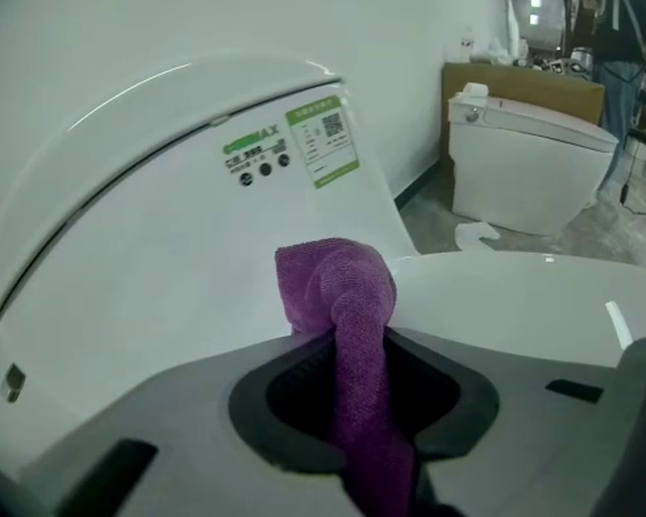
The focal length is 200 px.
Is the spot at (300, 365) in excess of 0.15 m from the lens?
no

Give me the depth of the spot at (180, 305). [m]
around 0.13 m

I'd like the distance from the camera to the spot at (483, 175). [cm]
around 56 cm

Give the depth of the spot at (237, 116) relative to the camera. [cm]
around 12 cm

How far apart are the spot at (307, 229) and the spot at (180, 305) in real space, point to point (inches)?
around 5 in

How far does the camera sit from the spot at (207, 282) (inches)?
around 5 in

